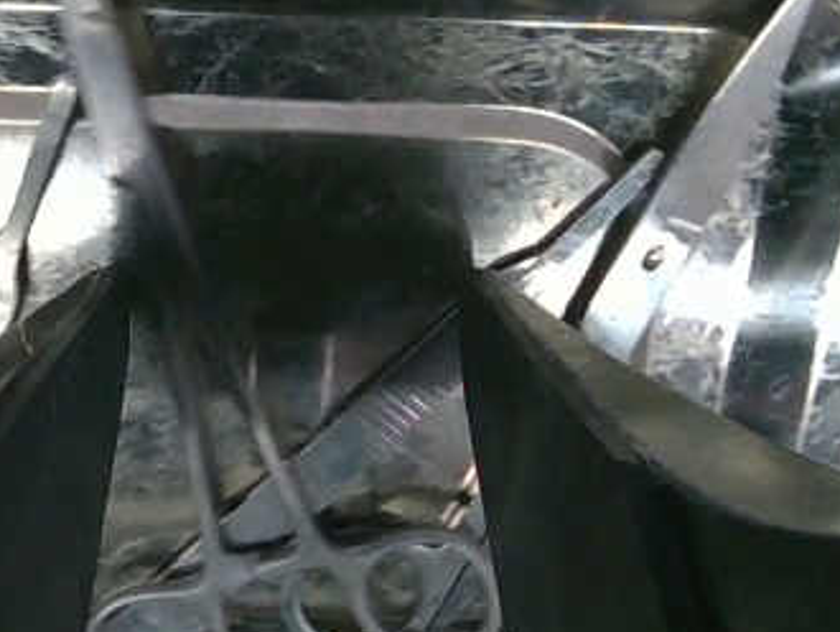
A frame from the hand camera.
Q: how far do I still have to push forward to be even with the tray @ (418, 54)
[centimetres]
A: Looks like 2.4cm.
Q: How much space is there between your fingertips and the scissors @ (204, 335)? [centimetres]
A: The gap is 1.8cm.
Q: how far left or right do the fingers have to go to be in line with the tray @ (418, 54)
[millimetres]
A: Maybe 18mm to the right.
